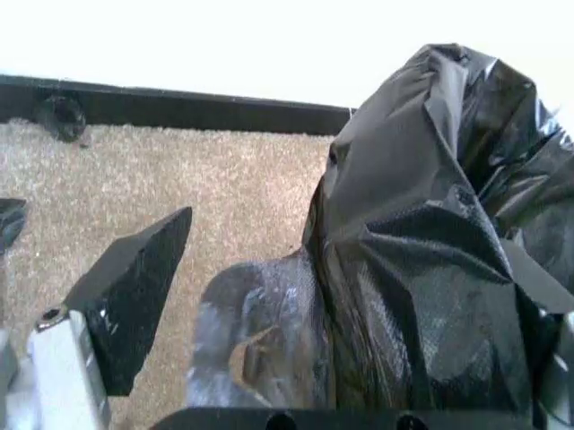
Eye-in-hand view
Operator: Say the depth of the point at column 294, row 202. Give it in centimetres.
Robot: 48.4 cm
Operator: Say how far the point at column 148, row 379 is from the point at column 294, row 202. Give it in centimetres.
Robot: 28.3 cm
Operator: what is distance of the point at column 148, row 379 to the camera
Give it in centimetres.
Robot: 30.0 cm
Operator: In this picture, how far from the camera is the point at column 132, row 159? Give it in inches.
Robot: 15.9 in
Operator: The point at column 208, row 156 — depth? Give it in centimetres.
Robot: 45.3 cm
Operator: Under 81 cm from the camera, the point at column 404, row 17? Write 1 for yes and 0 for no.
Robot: 1
